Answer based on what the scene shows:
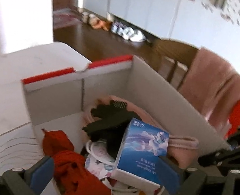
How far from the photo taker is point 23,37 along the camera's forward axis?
3.858ft

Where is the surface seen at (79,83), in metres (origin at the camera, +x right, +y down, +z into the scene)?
(-0.070, -0.025, 0.341)

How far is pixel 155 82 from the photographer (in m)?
0.329

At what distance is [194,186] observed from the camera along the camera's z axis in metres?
0.078

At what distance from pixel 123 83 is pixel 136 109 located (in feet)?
0.251

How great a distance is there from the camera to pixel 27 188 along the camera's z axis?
2.84 inches

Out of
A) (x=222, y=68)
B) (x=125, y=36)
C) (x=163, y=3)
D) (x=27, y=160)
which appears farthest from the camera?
(x=125, y=36)

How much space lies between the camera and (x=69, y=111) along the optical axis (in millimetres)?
372

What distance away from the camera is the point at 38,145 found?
1.037 ft

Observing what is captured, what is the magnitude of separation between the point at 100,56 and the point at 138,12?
0.762 m

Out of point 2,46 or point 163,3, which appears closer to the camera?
point 2,46

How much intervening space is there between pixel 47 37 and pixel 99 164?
1306 mm

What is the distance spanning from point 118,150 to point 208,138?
4.94 inches

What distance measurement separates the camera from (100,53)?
6.772ft

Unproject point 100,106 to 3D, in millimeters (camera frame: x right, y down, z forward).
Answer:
(-33, 16, 330)

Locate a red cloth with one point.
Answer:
(78, 173)

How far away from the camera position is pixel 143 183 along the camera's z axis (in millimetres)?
194

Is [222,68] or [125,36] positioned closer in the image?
[222,68]
